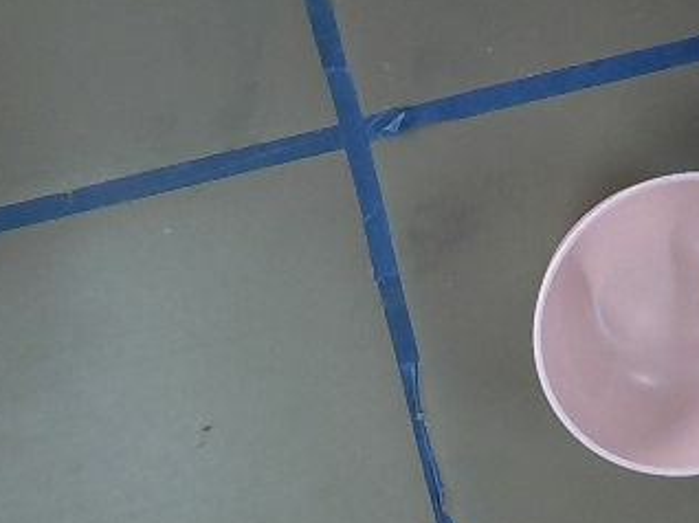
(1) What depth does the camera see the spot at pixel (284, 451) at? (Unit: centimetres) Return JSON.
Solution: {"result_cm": 45.0}
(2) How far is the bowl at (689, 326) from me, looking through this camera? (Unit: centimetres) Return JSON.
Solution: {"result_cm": 42.5}
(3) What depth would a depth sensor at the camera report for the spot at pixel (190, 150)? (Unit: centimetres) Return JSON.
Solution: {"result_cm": 42.3}
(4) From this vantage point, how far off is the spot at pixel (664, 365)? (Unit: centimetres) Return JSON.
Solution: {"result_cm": 42.8}
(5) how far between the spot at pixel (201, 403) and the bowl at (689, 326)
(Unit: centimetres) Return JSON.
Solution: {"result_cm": 21.2}
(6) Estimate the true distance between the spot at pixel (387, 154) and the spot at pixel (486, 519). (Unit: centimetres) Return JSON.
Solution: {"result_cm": 17.0}
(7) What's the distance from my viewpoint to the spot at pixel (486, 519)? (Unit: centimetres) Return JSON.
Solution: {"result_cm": 45.4}
